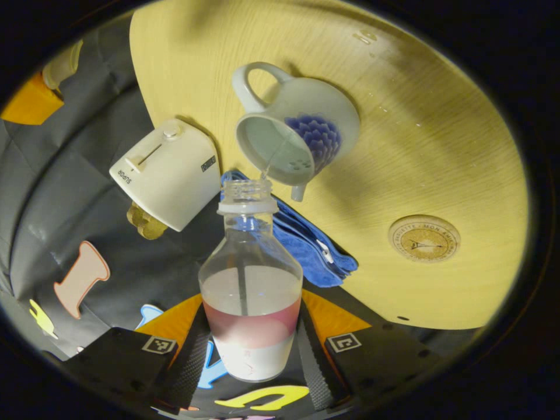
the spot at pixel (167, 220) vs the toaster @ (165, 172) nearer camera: toaster @ (165, 172)
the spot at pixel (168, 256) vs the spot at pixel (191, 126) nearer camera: spot at pixel (191, 126)
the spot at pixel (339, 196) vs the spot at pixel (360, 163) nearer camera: spot at pixel (360, 163)
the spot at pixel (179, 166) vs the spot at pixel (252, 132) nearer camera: spot at pixel (252, 132)
